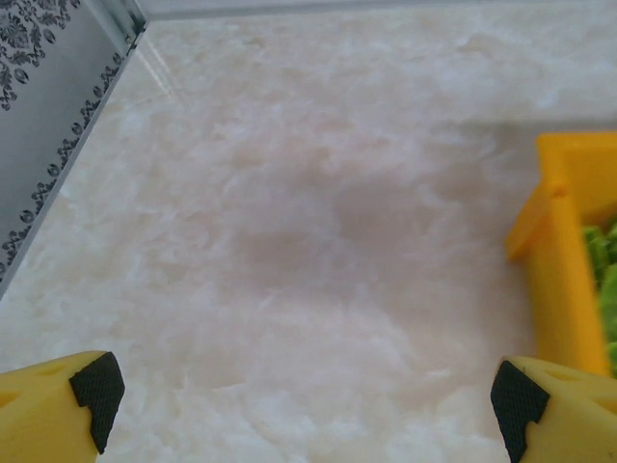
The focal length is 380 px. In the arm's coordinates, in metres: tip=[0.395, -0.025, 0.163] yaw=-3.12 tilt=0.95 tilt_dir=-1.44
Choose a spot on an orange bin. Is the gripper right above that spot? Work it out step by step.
Orange bin: at (559, 260)
Spot straight below the gripper: (343, 409)
Error right in the image ≈ 0.102 m
Error up in the image ≈ 0.054 m
Image right, in the arm's axes = (cos(yaw), sin(yaw)) = (cos(-3.12), sin(-3.12)) = (-1.000, -0.022)
Image up, in the arm's axes = (-sin(yaw), cos(yaw)) = (0.022, -1.000)
Move = error right × image right + error up × image up = 0.102 × (-1.000, -0.022) + 0.054 × (0.022, -1.000) = (-0.101, -0.056) m
Target = tip + move = (0.395, -0.025) + (-0.101, -0.056) = (0.294, -0.081) m
Length of the move = √((-0.101)² + (-0.056)²) = 0.115 m
Lined up (within 0.02 m)? 0.115 ≥ 0.02, so no
